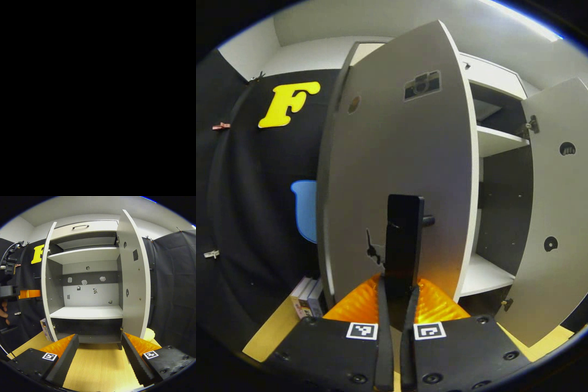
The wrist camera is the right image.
Between pixel column 446, row 319 and the dark upright handle seen at column 403, row 240, the distance is 5.7 cm.
Measured from the camera, the dark upright handle seen at column 403, row 240 is 9.9 cm away.
Looking through the camera, pixel column 445, row 324 is about 5.3 cm away.
The actual distance between pixel column 387, row 278 and pixel column 436, row 311 is close to 4.2 cm.
